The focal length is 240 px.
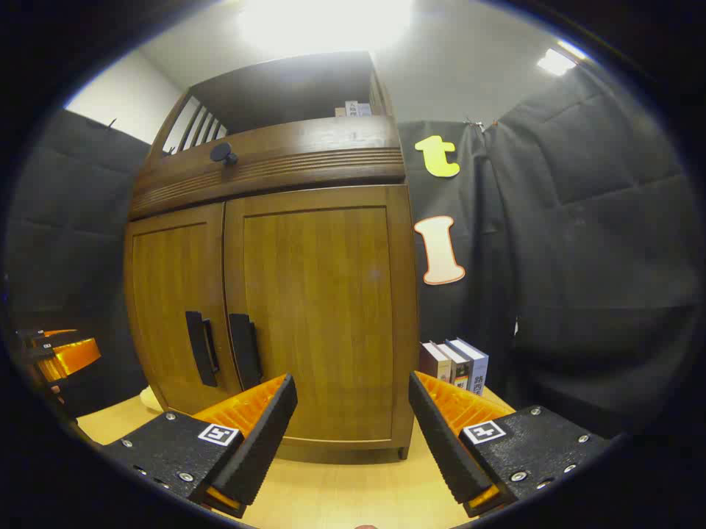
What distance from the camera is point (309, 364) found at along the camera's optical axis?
309mm

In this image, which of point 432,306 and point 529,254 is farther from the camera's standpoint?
point 432,306

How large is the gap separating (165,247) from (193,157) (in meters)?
0.204

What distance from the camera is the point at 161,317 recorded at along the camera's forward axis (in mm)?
319

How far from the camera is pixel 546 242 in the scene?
603mm

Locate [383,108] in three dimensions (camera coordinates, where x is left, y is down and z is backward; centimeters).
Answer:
(-5.8, -34.2, -35.8)

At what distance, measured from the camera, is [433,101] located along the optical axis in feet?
3.223

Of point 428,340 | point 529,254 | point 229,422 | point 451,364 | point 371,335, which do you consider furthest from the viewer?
point 428,340

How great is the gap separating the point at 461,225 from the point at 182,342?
0.951 metres

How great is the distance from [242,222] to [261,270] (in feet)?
0.292

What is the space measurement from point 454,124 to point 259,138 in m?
1.086

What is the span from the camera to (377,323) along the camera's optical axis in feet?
1.009

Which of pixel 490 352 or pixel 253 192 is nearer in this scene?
pixel 253 192

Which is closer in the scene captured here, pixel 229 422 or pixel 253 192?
pixel 229 422

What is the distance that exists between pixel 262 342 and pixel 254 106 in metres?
0.845

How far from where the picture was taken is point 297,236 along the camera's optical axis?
31.8cm

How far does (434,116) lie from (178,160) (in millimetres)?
1209

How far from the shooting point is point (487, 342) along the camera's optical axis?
2.526ft

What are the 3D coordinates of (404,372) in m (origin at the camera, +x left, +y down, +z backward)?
(-0.074, 0.177, -0.302)

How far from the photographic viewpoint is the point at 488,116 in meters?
0.858

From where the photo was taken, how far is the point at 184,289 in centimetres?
32.1

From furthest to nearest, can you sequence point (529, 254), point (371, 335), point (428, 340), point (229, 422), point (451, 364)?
point (428, 340) > point (529, 254) > point (451, 364) > point (371, 335) > point (229, 422)

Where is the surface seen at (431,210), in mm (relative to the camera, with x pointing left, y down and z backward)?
(-317, -250, -897)
